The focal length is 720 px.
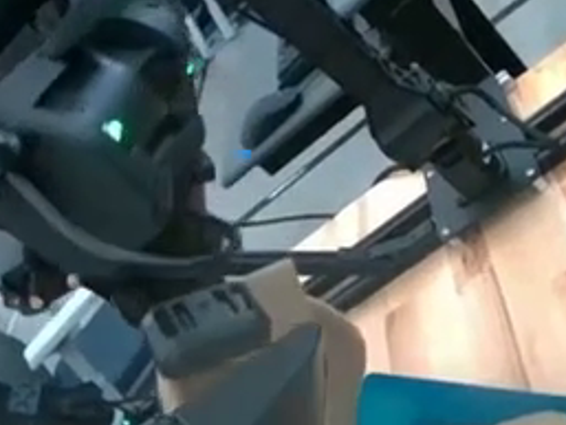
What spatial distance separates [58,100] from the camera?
11.13 inches

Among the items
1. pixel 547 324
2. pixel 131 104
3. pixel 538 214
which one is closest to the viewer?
pixel 131 104

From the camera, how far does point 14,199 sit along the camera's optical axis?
28.3cm

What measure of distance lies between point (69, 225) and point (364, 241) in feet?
1.915

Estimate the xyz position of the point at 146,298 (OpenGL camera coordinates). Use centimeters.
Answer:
(-6.7, -4.4, -37.7)

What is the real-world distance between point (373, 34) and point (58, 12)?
752mm

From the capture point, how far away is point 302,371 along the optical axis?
8.6cm

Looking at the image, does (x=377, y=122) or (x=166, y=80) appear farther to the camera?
(x=377, y=122)

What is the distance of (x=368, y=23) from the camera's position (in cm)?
99.6

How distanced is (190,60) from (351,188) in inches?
25.81

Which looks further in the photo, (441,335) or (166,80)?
(441,335)

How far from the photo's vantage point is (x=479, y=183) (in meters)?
0.719

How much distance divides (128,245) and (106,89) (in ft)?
0.200

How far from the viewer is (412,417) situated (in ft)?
2.043

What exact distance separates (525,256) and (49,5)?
482mm

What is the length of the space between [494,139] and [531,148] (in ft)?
0.133

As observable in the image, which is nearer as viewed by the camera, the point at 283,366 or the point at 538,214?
the point at 283,366

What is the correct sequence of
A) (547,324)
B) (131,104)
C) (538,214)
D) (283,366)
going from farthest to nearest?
1. (538,214)
2. (547,324)
3. (131,104)
4. (283,366)

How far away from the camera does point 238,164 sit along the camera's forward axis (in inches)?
45.72

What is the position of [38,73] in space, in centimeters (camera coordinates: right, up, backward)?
(-9.1, 5.3, -29.3)

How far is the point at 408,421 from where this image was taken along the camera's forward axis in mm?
627

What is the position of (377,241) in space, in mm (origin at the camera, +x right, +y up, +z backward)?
(113, -34, -827)

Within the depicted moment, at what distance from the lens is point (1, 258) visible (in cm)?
36.2
